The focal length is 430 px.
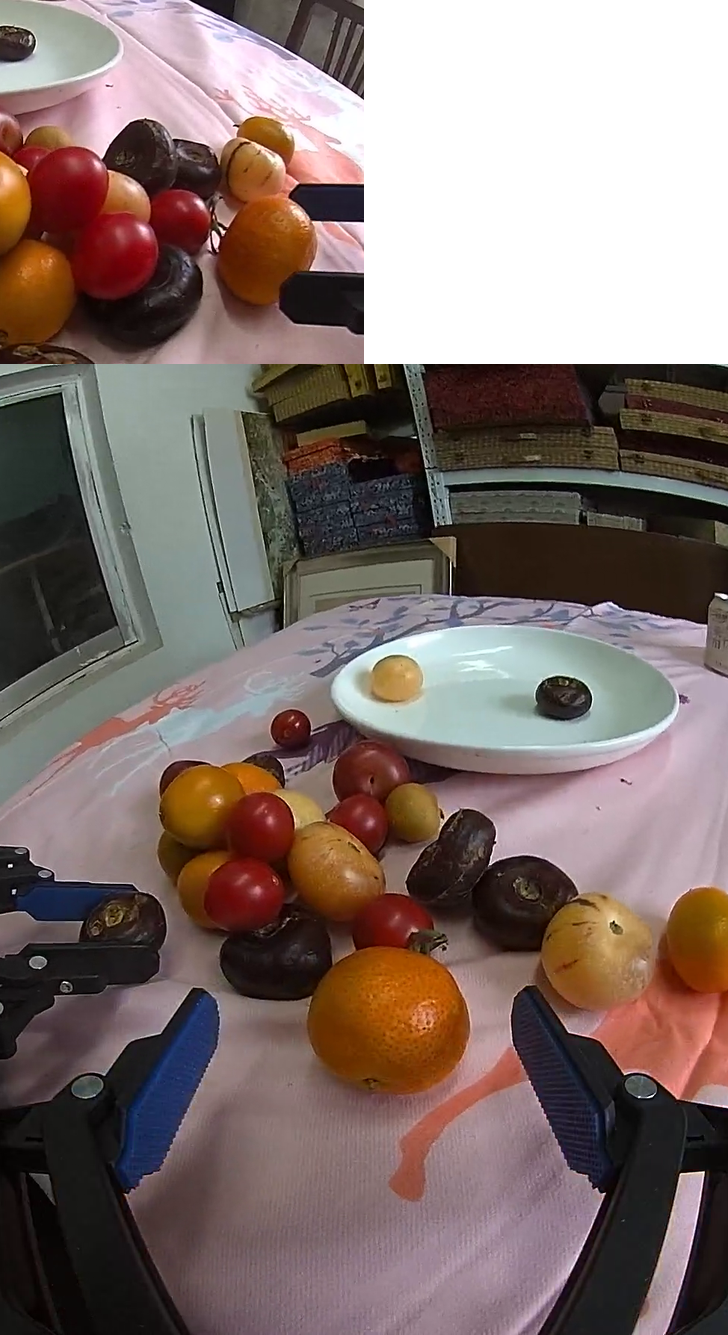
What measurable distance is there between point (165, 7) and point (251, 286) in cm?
52.5

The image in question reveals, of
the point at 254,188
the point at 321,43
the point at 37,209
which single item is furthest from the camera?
the point at 321,43

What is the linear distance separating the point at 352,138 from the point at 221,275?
275mm

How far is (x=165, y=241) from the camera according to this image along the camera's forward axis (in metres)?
0.189

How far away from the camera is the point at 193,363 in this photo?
14.8cm

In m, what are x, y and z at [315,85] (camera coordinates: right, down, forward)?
(0.164, -0.117, 0.489)

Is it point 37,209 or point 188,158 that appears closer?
point 37,209

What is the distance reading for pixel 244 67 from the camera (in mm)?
461

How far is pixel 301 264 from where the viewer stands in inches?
6.76

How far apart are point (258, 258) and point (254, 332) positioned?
0.103 feet

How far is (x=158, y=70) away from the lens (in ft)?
1.282

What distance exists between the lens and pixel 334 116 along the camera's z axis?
435 millimetres

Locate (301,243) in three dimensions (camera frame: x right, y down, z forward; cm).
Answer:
(5.0, 2.2, 17.2)

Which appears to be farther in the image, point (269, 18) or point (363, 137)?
point (269, 18)

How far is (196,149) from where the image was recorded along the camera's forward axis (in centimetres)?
25.1

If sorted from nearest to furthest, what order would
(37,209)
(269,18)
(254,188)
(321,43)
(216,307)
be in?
(37,209) < (216,307) < (254,188) < (321,43) < (269,18)

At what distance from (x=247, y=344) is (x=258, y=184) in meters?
0.098

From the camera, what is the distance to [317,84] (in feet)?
1.625

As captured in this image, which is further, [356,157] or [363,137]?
[363,137]

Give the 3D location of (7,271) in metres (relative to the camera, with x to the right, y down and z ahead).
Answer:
(-0.054, 0.028, 0.124)

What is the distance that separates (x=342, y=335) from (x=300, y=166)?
0.148 meters

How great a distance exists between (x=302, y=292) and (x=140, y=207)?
7.5cm

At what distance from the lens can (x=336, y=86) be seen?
50.5 cm
